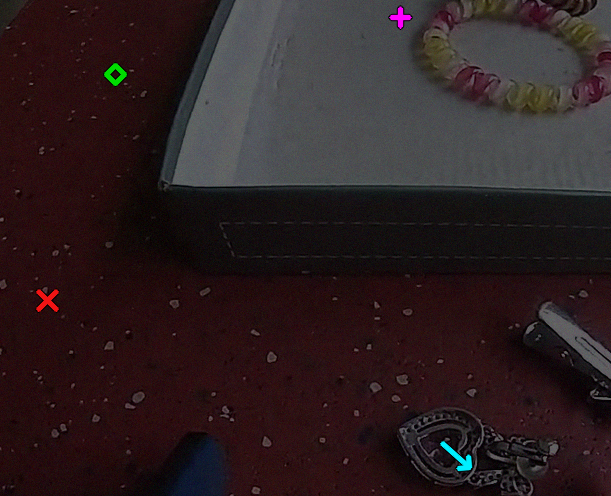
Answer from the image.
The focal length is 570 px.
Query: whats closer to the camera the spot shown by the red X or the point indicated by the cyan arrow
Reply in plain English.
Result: It looks like the point indicated by the cyan arrow is nearer.
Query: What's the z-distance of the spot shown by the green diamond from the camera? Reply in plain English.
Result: I'd say 228 millimetres.
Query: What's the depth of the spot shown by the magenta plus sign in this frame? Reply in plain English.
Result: I'd estimate 214 millimetres.
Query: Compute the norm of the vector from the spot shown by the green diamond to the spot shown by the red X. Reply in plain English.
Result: ~108 millimetres
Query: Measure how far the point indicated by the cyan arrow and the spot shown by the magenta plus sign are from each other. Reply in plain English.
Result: It comes to 173 millimetres.
